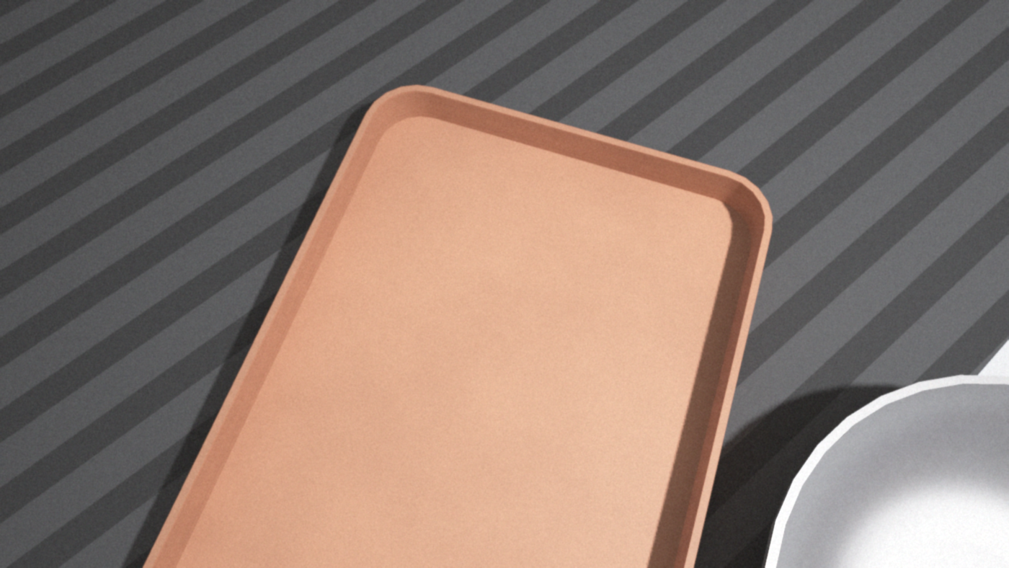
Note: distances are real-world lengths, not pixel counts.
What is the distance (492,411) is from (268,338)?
96mm

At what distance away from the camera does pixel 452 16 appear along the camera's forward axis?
0.40 m

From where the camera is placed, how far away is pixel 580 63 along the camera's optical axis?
0.39 metres

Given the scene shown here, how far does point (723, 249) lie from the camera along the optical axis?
34.2 cm

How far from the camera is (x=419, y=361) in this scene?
32.3cm

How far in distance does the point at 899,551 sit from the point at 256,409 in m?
0.26

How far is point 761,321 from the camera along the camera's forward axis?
332 mm

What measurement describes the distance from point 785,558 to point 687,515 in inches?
1.52

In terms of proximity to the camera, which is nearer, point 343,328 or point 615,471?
point 615,471

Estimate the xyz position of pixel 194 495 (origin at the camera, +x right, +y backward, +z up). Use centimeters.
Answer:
(-11.7, -28.9, -8.0)

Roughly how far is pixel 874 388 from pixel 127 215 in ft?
1.11

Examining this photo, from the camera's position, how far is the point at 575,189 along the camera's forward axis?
0.35 m

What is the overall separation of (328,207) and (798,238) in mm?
211

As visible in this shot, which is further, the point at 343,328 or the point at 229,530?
the point at 343,328

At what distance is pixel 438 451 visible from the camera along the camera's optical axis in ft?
1.01

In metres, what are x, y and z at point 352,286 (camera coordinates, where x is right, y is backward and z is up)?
(-0.067, -0.336, -0.001)

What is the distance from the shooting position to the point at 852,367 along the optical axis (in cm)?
32.4

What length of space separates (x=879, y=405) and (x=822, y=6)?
0.760 feet

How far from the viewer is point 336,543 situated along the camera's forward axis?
295mm

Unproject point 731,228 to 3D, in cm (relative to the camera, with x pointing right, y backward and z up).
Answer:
(10.3, -34.6, 2.5)
